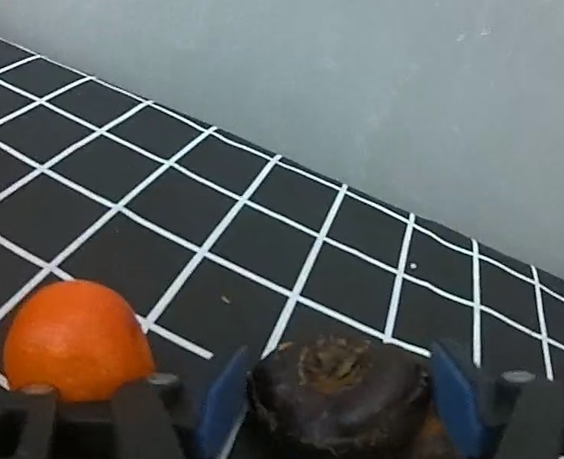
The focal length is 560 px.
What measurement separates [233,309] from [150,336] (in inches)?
1.34

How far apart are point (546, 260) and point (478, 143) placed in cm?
8.7

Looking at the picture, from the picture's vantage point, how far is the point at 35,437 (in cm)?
7.5

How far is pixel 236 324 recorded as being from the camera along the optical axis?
0.19 m

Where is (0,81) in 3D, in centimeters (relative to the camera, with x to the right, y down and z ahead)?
(-15.0, -7.6, 26.6)

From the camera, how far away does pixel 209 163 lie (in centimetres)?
27.1

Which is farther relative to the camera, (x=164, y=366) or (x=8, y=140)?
(x=8, y=140)

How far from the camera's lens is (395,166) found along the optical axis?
12.73 inches

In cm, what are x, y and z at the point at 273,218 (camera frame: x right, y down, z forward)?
(-0.4, -0.5, 25.2)

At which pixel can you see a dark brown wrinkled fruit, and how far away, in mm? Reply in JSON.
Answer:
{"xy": [340, 412], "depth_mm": 126}

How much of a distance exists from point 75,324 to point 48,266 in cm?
7.2

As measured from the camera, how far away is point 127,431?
77 millimetres

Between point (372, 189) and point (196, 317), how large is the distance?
0.573 feet

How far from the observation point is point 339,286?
0.743ft

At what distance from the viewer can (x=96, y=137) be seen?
0.836ft

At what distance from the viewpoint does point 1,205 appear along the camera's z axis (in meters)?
0.19

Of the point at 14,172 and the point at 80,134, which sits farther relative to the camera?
the point at 80,134
